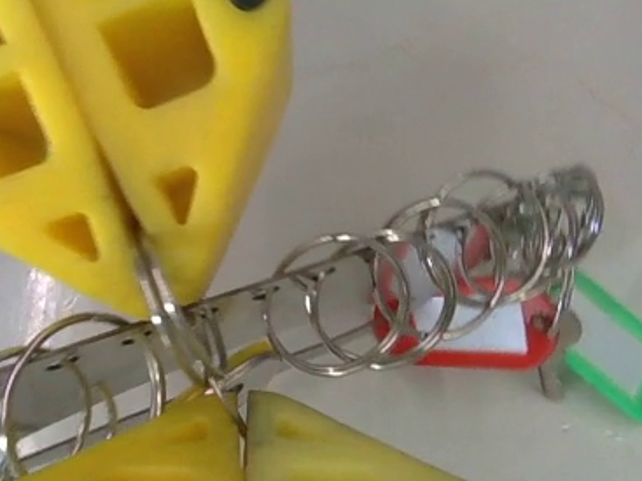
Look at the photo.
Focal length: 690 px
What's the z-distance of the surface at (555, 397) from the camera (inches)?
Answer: 7 inches.
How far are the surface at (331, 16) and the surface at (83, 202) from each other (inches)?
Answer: 7 inches.
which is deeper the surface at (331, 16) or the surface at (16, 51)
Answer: The surface at (331, 16).
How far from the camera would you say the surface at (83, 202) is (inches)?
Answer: 3 inches.
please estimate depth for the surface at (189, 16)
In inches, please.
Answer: 3 inches.
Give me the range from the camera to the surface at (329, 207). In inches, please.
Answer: 8 inches.
